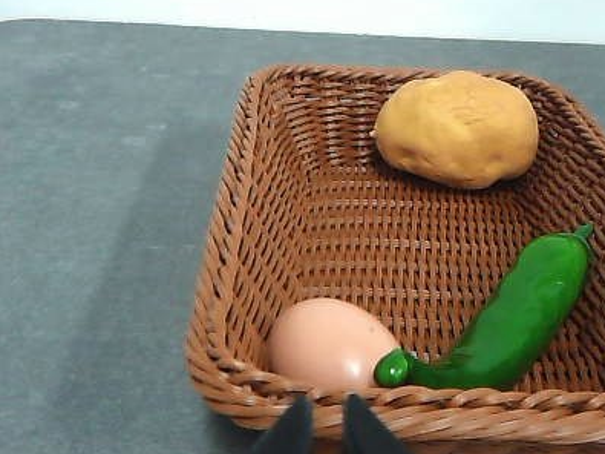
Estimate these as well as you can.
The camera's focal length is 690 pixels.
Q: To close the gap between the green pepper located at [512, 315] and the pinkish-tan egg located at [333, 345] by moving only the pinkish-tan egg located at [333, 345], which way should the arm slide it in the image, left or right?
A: Right
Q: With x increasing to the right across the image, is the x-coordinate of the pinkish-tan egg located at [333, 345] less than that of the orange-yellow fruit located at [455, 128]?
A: Yes
